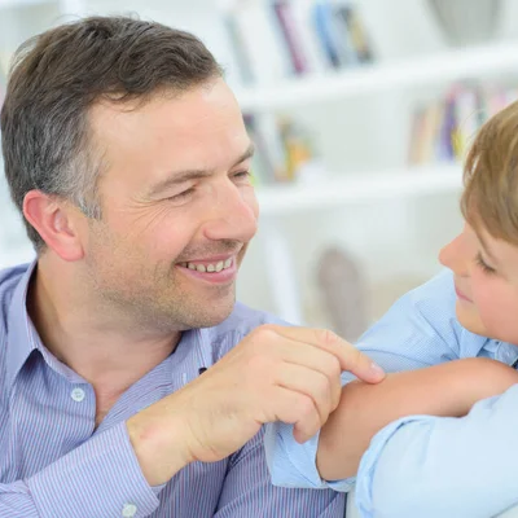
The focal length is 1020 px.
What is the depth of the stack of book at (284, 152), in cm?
402.3
